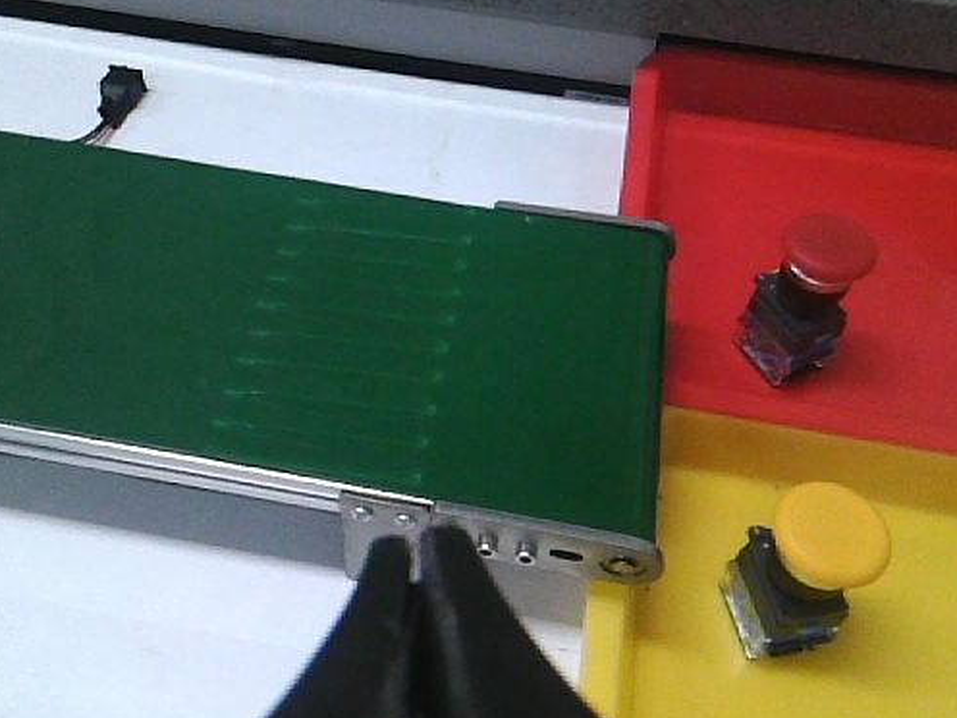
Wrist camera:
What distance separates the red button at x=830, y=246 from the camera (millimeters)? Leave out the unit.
393
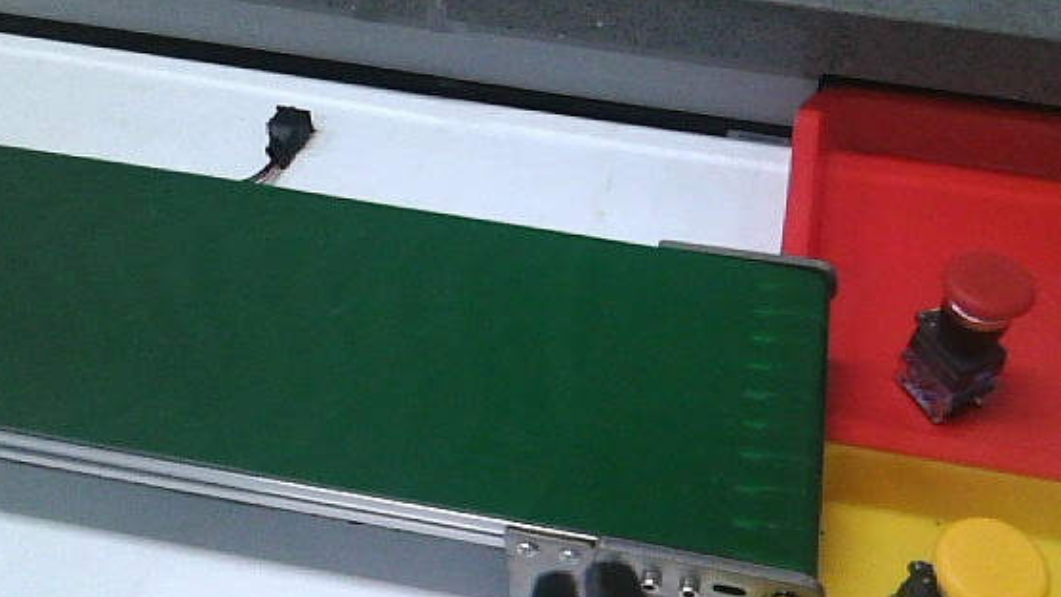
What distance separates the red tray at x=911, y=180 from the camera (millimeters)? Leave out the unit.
548
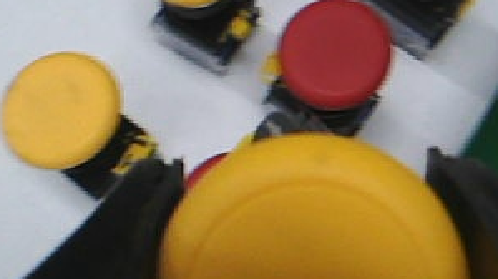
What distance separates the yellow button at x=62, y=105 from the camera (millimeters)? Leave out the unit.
260
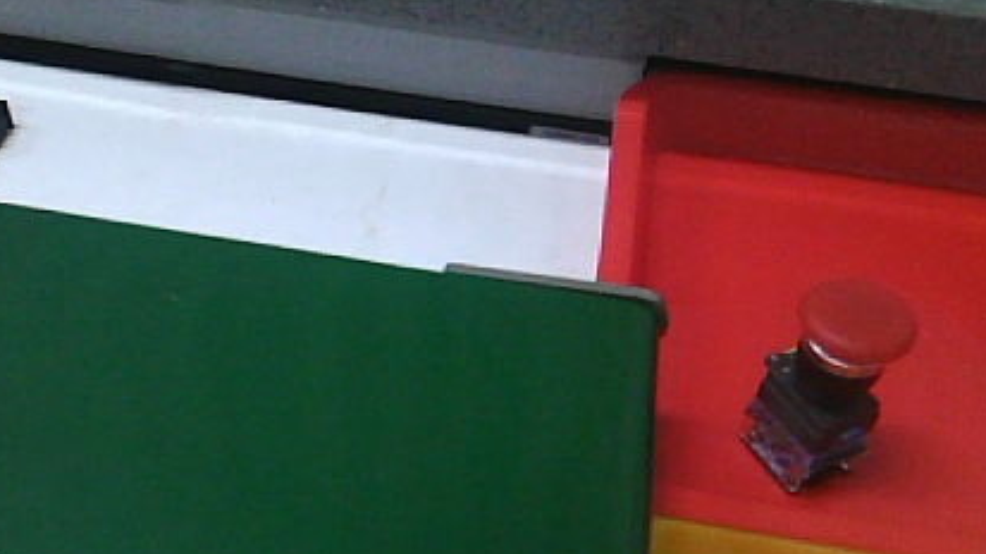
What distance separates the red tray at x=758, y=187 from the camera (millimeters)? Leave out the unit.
548
